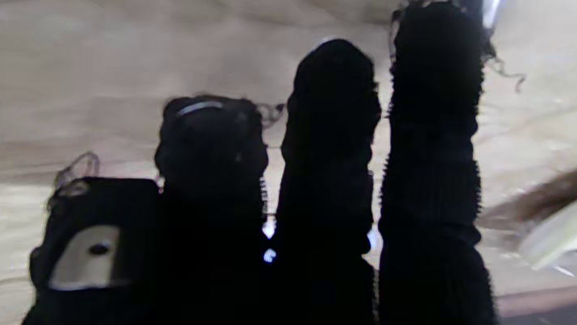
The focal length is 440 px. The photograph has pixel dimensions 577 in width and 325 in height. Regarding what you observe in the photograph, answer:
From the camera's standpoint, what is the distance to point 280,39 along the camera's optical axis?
0.356 ft

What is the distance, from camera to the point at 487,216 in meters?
0.288

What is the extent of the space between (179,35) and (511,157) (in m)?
0.168

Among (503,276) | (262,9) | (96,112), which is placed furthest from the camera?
(503,276)

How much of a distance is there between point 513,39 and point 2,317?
34.8cm

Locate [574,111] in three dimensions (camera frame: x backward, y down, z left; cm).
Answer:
(-17.4, -2.0, -11.4)

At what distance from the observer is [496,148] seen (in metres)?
0.193

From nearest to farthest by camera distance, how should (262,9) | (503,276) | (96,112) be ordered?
1. (262,9)
2. (96,112)
3. (503,276)

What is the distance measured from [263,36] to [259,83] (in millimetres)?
19

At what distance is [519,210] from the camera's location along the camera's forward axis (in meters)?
0.289

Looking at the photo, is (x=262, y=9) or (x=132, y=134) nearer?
(x=262, y=9)

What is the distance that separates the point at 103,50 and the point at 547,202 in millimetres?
282

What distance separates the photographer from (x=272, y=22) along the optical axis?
4.07 inches

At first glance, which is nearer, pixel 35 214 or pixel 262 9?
pixel 262 9

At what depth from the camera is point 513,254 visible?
1.359 feet

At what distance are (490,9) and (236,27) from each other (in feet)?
0.205

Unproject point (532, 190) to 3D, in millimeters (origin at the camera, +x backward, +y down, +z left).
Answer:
(-255, 16, -140)

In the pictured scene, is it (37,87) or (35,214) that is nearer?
(37,87)

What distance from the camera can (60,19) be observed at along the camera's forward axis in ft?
0.301

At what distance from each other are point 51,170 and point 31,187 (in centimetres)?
1.6

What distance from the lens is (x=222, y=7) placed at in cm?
9.7

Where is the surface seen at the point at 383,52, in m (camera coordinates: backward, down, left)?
(-0.121, -0.031, -0.026)

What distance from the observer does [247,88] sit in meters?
0.124
